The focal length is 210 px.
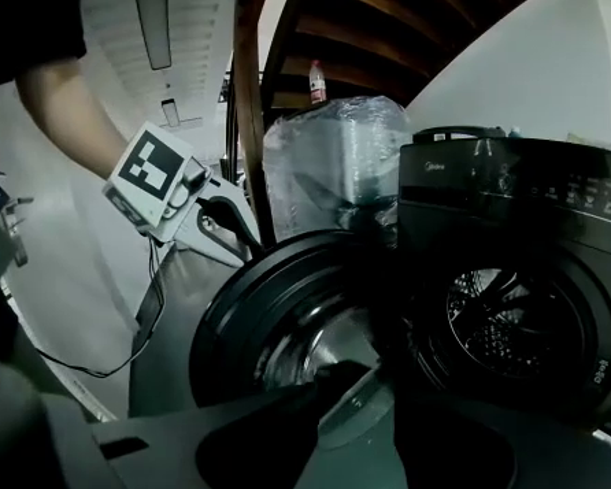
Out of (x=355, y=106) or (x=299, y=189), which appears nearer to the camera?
(x=355, y=106)

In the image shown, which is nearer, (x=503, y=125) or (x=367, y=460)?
(x=367, y=460)

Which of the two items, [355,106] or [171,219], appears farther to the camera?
[355,106]

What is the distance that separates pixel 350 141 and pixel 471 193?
0.514 meters

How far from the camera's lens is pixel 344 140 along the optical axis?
70.4 cm

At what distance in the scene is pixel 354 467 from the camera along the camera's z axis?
0.407 m

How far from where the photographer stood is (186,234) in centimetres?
24.5

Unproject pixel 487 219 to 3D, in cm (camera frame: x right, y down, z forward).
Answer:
(29.7, -5.5, 26.7)

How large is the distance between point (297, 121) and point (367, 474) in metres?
1.259

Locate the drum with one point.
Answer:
[517,323]

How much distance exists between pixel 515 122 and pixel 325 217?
1495 mm

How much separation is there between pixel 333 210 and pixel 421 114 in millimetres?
1555

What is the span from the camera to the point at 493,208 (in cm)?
25.3

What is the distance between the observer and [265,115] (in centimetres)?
146.9

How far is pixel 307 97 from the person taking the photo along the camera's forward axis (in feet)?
4.844

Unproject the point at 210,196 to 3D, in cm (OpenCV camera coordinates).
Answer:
(-12.1, -6.2, 26.5)

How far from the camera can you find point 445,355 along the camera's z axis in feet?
1.383

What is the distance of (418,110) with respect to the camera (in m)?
1.560
